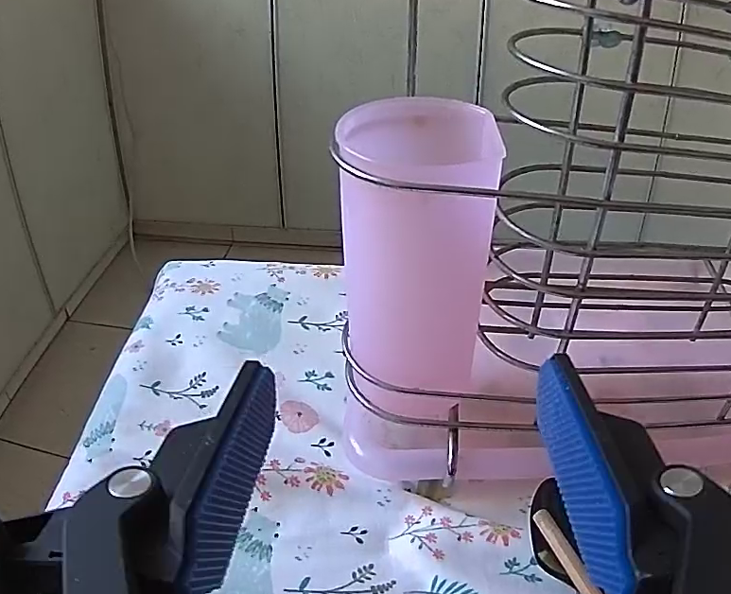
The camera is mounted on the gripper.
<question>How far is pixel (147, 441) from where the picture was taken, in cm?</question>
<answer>Approx. 27.8 cm</answer>
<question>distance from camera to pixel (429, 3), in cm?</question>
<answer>Approx. 94.0 cm</answer>
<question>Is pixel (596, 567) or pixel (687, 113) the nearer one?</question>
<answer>Pixel (596, 567)</answer>
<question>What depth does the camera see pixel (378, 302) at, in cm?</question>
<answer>Approx. 21.9 cm</answer>
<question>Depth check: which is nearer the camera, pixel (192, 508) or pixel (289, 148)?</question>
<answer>Pixel (192, 508)</answer>
